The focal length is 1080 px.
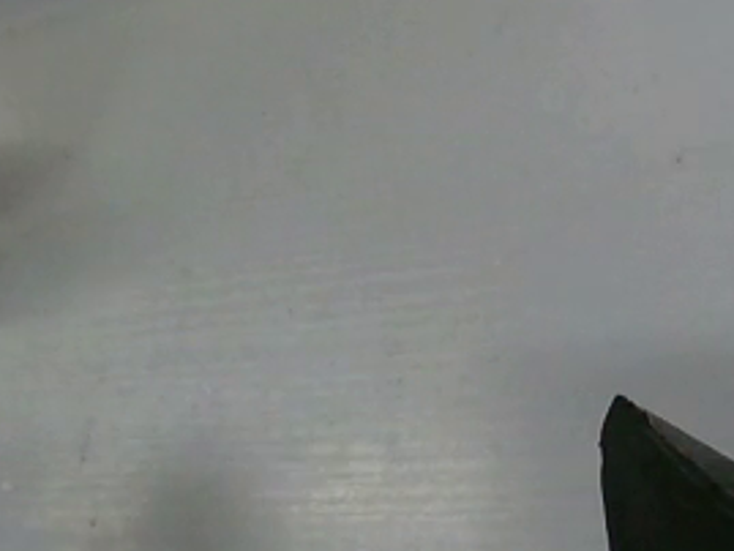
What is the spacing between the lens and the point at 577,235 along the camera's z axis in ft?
0.969

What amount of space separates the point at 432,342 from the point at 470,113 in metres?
0.070

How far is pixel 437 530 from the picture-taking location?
280mm

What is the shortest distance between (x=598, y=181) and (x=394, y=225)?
5.9cm

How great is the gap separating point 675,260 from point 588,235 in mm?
24

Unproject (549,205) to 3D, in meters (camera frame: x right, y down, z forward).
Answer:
(0.051, -0.019, 0.301)

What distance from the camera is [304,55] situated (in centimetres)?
34.4

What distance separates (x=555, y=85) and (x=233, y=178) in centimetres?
10.2

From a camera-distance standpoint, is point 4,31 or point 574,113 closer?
point 574,113

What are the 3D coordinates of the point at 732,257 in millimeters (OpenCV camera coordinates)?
(94, -4, 280)

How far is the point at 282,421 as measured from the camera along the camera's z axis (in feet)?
0.998

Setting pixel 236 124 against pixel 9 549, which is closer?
pixel 9 549

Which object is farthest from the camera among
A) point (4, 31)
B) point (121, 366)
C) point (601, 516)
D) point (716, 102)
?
point (4, 31)

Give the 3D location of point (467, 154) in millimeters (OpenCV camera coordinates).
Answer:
(29, -35, 315)

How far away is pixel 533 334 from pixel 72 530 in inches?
5.77

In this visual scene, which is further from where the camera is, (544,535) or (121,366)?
(121,366)

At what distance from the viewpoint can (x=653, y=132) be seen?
0.298 metres

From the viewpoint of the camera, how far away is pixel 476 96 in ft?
1.049

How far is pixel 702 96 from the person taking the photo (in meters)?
0.298

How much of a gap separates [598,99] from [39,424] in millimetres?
194

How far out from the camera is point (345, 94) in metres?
0.334

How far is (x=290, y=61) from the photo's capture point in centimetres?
34.5

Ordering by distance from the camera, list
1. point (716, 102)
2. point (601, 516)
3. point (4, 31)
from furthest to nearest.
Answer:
point (4, 31), point (716, 102), point (601, 516)
